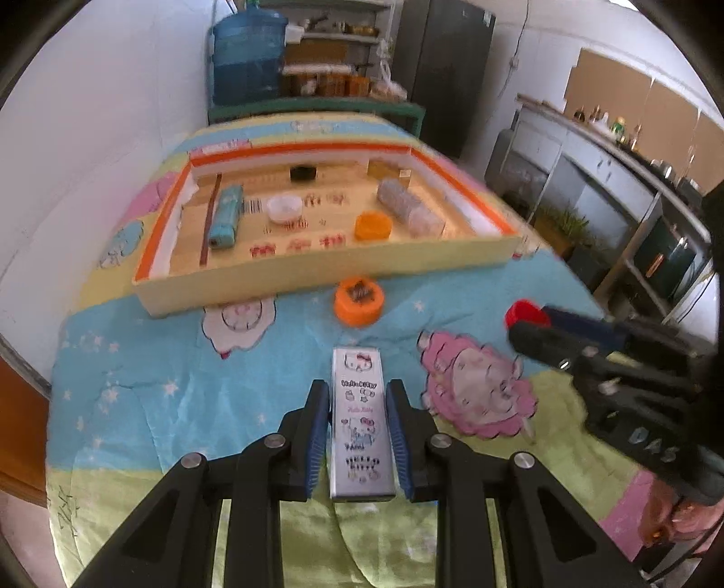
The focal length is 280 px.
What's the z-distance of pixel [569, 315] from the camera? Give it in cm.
12.9
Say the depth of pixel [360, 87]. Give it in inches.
31.5
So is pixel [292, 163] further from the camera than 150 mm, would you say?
Yes.
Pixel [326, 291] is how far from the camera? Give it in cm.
17.9
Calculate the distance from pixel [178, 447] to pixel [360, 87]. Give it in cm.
117.6
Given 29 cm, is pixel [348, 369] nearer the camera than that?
Yes.
